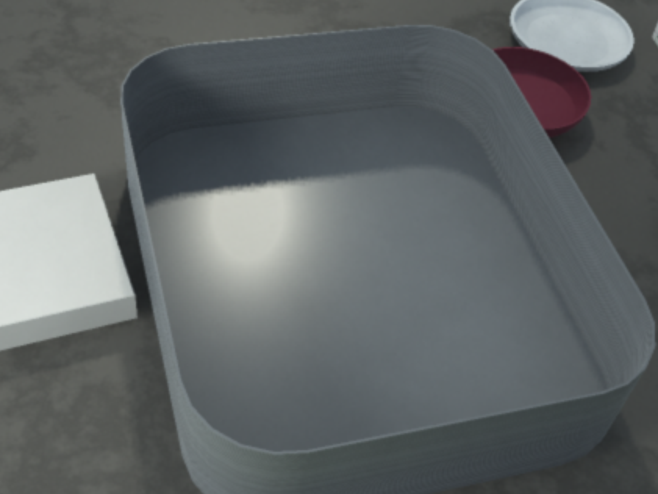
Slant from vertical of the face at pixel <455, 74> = 0 degrees
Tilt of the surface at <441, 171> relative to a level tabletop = 0 degrees
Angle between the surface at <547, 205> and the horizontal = 90 degrees
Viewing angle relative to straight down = 42 degrees
